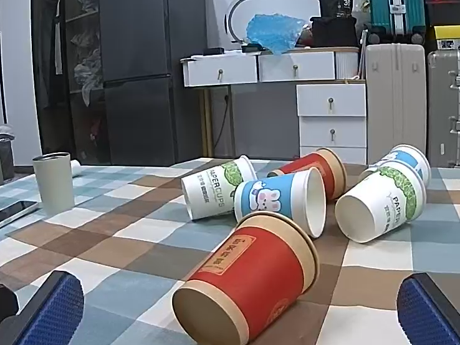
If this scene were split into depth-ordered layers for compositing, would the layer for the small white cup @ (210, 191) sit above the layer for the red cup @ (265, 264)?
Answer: no
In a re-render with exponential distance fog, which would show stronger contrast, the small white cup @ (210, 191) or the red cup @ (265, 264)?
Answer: the red cup
